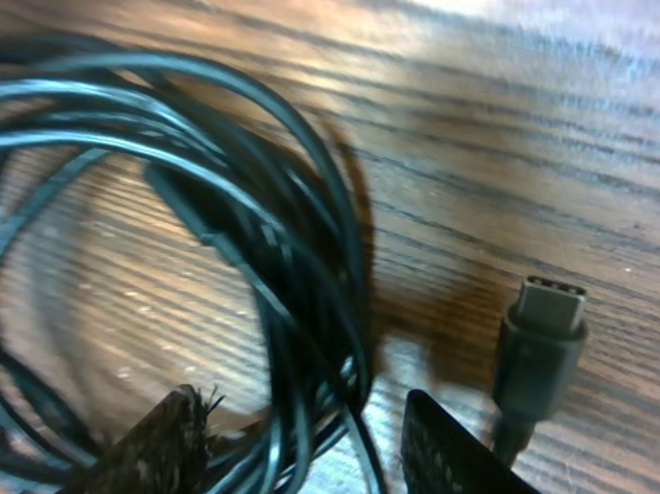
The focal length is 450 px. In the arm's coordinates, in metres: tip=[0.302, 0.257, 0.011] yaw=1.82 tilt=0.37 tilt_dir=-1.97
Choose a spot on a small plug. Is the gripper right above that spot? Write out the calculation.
Small plug: at (543, 334)
Where the gripper would land: (324, 390)
Error right in the image ≈ 0.040 m
Error up in the image ≈ 0.028 m
Image right, in the arm's axes = (cos(yaw), sin(yaw)) = (cos(1.82), sin(1.82)) = (-0.247, 0.969)
Image up, in the arm's axes = (-sin(yaw), cos(yaw)) = (-0.969, -0.247)
Move = error right × image right + error up × image up = 0.040 × (-0.247, 0.969) + 0.028 × (-0.969, -0.247) = (-0.037, 0.032) m
New position = tip + move = (0.302, 0.257) + (-0.037, 0.032) = (0.265, 0.289) m
Length of the move = √((-0.037)² + 0.032²) = 0.049 m
Lined up (within 0.02 m)? 0.049 ≥ 0.02, so no
